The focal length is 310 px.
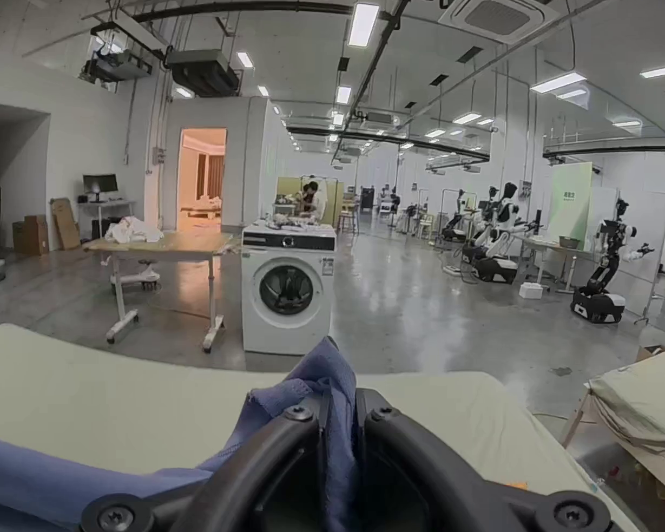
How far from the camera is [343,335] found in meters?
2.453

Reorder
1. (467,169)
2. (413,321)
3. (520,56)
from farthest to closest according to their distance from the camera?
(467,169) → (520,56) → (413,321)

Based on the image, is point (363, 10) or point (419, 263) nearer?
point (363, 10)

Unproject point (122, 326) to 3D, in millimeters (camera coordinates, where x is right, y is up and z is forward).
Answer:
(-1610, -465, 1986)

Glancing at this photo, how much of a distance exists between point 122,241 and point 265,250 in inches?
40.15

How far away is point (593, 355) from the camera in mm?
2072

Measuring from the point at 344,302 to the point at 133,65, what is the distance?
19.110ft

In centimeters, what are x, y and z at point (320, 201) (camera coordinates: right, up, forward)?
(-29.2, 147.1, 693.3)

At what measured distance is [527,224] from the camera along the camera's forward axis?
415.7 cm

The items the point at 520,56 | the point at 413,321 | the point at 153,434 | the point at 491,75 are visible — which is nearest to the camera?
the point at 153,434

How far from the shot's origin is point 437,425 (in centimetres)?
70.6

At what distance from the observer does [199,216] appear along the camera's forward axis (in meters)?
6.934

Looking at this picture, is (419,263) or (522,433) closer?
(522,433)

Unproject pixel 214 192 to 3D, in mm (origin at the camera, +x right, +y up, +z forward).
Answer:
(-2809, 1717, 6805)

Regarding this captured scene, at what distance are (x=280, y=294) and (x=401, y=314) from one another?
1.397 meters

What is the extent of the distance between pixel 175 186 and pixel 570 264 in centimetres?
822.8

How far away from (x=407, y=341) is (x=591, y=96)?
29.999 feet

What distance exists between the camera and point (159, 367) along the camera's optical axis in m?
0.854

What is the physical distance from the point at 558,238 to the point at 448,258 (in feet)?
7.528

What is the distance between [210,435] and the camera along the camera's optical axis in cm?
62.6

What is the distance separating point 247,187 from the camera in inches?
255.72

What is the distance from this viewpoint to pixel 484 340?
247.3 cm

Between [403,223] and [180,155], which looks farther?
[403,223]
